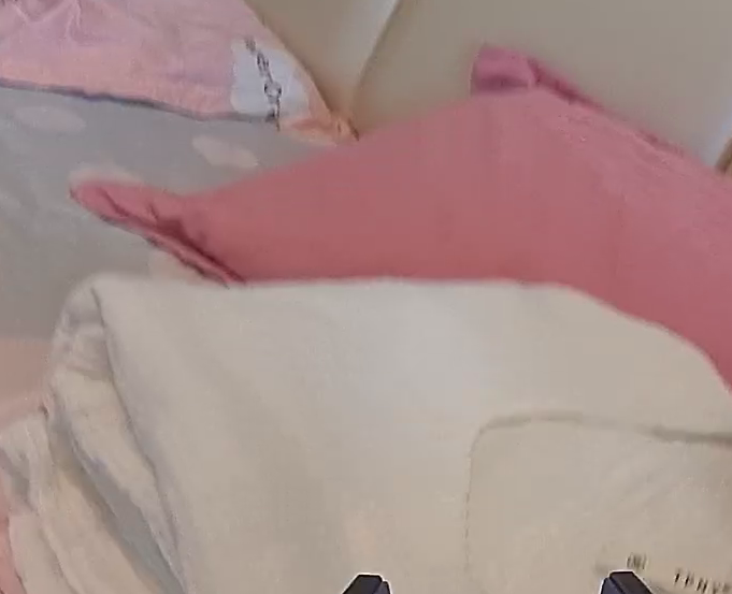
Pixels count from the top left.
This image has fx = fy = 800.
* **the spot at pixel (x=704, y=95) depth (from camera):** 68 centimetres
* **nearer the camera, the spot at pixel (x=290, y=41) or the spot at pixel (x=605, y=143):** The spot at pixel (x=605, y=143)
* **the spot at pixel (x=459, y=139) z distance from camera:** 63 centimetres
